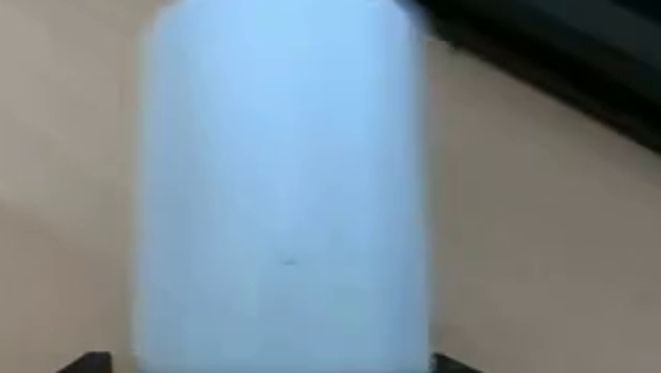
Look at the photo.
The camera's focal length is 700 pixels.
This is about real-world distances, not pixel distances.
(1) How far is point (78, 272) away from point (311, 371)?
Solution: I'd say 5 centimetres.
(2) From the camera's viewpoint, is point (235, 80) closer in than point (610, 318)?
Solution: yep
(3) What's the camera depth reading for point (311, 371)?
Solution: It's roughly 9 centimetres from the lens.
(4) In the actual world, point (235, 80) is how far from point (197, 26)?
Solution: Somewhere around 1 centimetre.
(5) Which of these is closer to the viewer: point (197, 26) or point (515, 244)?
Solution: Point (197, 26), it seems.
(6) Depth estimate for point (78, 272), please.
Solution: The depth is 11 centimetres.
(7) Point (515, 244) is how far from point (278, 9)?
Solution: Best guess: 6 centimetres.
